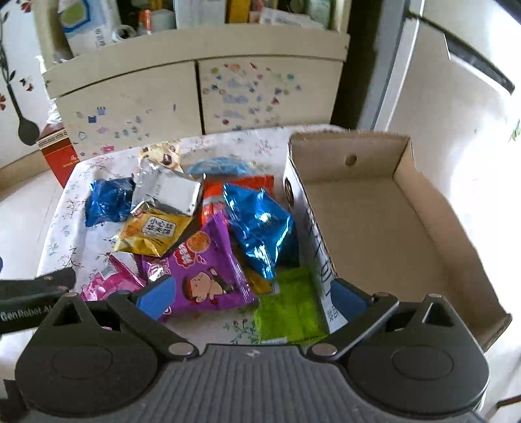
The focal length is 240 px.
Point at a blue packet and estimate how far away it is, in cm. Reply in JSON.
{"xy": [263, 228], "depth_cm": 20.9}
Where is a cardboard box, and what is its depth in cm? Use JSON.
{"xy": [375, 225], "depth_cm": 28.6}
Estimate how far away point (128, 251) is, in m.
0.232
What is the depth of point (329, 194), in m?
0.314
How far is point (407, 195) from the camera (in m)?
0.311
